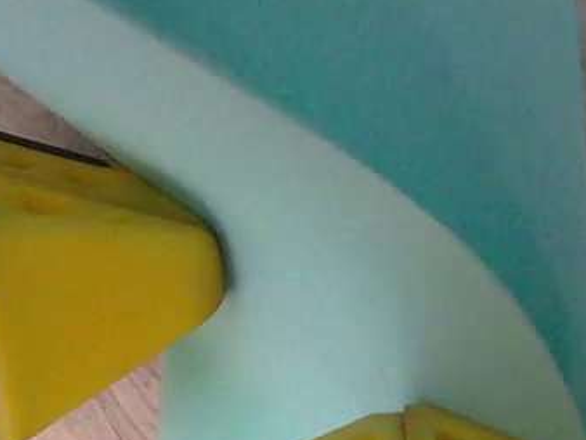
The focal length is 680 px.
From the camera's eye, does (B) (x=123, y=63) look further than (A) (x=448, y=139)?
Yes

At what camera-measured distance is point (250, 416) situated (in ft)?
0.426

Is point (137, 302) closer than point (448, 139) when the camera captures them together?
No

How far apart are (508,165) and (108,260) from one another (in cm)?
6.4

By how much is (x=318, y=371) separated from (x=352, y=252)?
25 mm

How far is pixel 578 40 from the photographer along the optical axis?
59 mm

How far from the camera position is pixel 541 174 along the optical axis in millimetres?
66

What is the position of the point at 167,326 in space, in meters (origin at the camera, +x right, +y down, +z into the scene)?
(-0.020, 0.017, 0.114)

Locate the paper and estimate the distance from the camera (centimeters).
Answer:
(347, 32), 8.2 centimeters

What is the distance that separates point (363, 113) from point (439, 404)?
0.039m

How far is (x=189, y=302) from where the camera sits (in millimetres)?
116

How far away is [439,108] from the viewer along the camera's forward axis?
7.4 cm

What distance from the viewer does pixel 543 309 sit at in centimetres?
7.1

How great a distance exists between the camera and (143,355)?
112mm

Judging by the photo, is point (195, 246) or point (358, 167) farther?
point (195, 246)

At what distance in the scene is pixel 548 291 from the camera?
0.228ft

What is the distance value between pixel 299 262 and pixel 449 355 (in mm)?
29

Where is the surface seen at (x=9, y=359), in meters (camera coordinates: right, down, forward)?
(-0.039, 0.019, 0.101)
